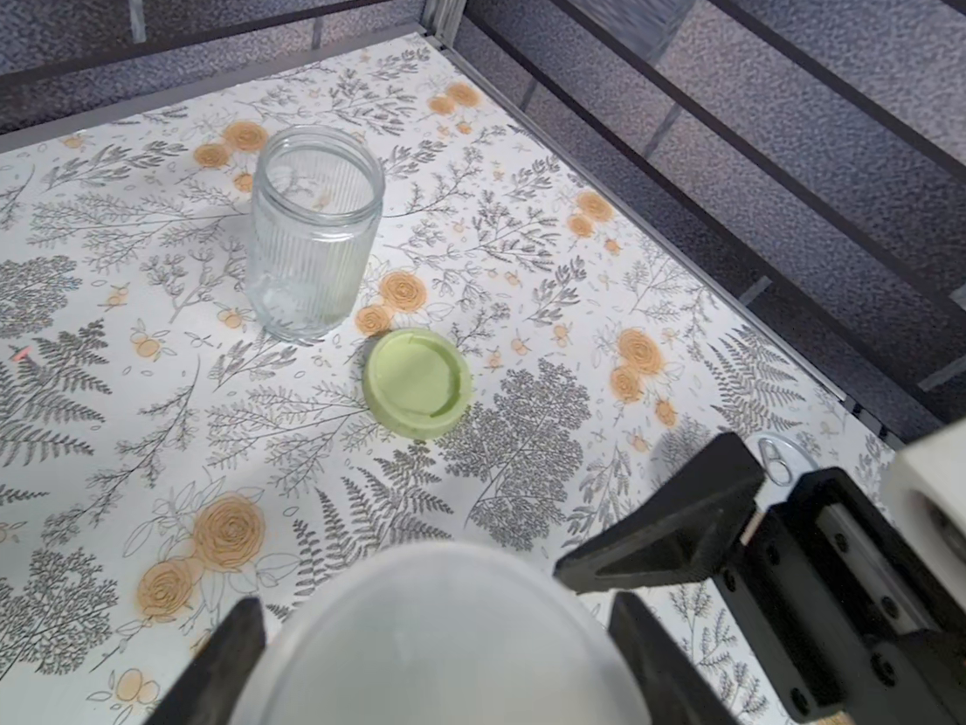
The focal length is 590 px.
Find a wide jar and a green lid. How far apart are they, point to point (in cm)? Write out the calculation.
Wide jar: at (318, 189), depth ≈ 36.9 cm
Green lid: at (417, 378), depth ≈ 43.7 cm
Difference across the image ≈ 13.5 cm
Depth difference = 43.7 − 36.9 = 6.8 cm
Total distance = √(difference across the image² + depth difference²) = √(13.5² + 6.8²) = 15.1 cm
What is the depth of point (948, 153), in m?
0.50
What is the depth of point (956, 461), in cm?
12.1
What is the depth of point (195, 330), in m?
0.41
